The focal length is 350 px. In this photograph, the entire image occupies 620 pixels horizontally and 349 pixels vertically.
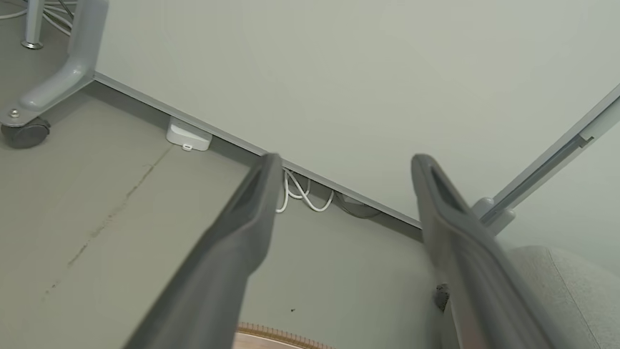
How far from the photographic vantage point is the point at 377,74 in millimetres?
662

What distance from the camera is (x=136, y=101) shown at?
83.7 centimetres

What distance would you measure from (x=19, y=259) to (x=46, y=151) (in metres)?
0.208

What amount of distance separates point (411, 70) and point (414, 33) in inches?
2.83

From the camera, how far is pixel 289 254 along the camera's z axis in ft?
2.438

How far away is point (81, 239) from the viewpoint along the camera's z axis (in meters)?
0.582

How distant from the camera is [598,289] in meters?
0.511

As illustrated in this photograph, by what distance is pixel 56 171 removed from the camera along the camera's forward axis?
2.092 feet

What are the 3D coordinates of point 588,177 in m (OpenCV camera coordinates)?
(0.671, 0.013, 0.755)

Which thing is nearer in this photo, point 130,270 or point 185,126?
point 130,270

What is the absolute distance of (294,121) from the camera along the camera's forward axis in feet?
2.461

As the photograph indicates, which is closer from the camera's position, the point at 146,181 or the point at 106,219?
the point at 106,219

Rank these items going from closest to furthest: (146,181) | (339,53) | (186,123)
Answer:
(339,53)
(146,181)
(186,123)

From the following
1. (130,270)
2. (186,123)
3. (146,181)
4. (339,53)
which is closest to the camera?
(130,270)

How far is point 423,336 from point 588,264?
0.360m

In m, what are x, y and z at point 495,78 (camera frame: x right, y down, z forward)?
(0.369, -0.190, 0.636)

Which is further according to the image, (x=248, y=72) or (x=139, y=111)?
(x=139, y=111)

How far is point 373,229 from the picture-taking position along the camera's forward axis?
0.919 metres

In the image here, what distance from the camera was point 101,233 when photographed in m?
0.602

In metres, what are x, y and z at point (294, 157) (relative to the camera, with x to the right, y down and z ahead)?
(-0.033, -0.039, 0.812)

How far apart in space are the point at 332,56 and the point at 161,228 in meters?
0.436

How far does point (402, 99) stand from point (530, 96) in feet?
0.869

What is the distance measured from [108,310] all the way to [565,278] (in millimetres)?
687
